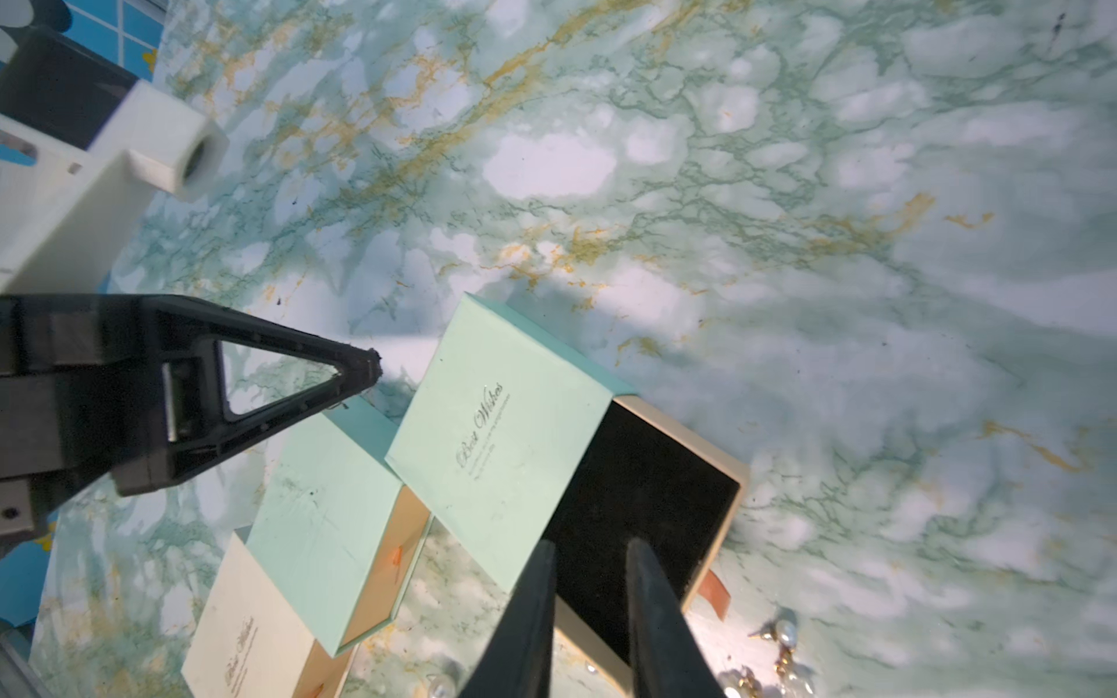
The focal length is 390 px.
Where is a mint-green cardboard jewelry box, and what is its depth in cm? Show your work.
Pixel: (339, 529)
Edge pixels: (286, 440), (402, 594)
Size in the image = sqrt((402 - 286)^2 + (594 - 440)^2) = 193 px
Actual size ≈ 10.6 cm
Depth = focal length * actual size / size in the image = 390 * 10.6 / 193 = 21.4 cm
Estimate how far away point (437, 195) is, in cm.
25.2
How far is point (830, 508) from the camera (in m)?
0.151
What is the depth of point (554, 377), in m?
0.165
